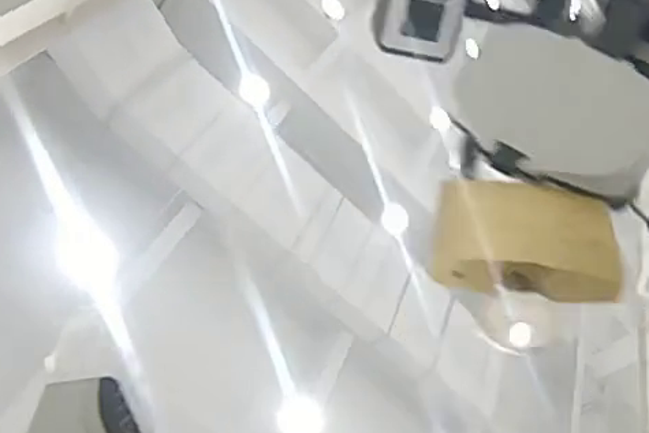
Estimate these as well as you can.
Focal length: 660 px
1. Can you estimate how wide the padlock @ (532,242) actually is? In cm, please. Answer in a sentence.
I'd put it at 2.8cm.
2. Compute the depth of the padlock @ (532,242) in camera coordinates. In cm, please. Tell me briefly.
15.4cm or so.
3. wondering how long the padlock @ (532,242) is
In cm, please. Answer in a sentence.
I'd guess 4.6cm.
